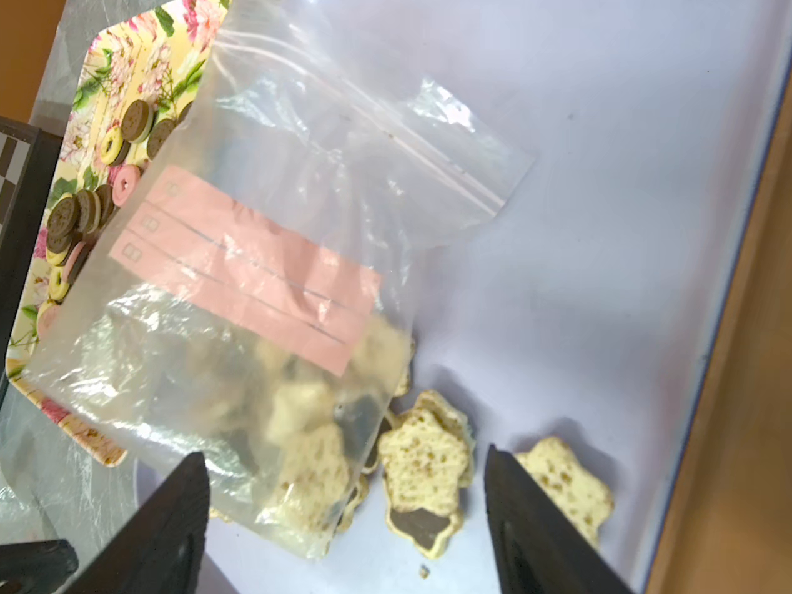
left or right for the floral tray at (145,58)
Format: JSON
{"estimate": "left"}
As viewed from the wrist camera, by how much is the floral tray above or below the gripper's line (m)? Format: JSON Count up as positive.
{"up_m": 0.055}
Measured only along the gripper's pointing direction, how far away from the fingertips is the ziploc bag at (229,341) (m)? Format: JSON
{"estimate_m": 0.048}
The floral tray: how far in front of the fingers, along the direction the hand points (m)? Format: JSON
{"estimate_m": 0.312}
